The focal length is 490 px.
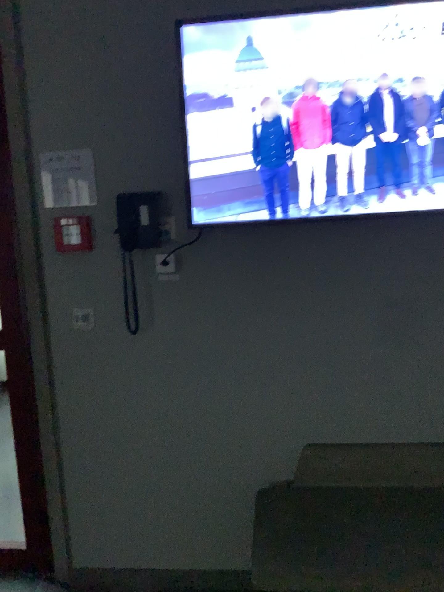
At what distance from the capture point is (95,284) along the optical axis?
6.44 feet

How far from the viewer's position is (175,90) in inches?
72.1

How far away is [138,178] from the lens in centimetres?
189

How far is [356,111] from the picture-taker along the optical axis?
170 centimetres

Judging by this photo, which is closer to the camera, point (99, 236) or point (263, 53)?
point (263, 53)

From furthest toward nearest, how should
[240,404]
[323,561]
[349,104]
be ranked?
[240,404], [349,104], [323,561]

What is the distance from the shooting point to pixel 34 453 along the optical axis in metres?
2.13

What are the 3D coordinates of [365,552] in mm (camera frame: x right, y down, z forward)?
(438, 799, 1499)

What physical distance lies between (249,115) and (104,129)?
0.56m

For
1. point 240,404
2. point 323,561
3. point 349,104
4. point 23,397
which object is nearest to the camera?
point 323,561

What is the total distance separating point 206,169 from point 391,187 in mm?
656

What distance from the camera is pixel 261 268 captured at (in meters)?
1.88

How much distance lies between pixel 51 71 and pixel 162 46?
0.44 metres

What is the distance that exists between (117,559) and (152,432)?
0.59m

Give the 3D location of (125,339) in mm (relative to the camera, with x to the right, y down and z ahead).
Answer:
(-385, 202, 1977)

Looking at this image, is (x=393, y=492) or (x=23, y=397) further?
(x=23, y=397)

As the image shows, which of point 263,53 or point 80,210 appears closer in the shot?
point 263,53

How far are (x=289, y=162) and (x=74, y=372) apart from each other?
1.19 meters

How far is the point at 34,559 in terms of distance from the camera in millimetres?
2217

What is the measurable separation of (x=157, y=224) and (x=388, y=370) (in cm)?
103

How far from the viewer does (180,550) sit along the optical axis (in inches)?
81.4

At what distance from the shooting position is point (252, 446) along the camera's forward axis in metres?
1.97

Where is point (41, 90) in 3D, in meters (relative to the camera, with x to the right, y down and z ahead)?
(-0.69, -0.76, 1.89)
